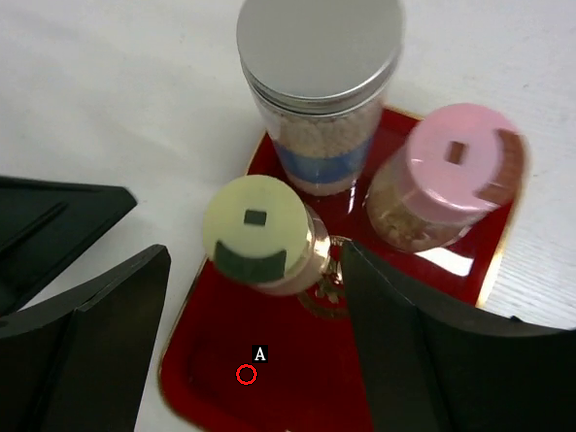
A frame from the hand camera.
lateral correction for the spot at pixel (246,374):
left 9 mm
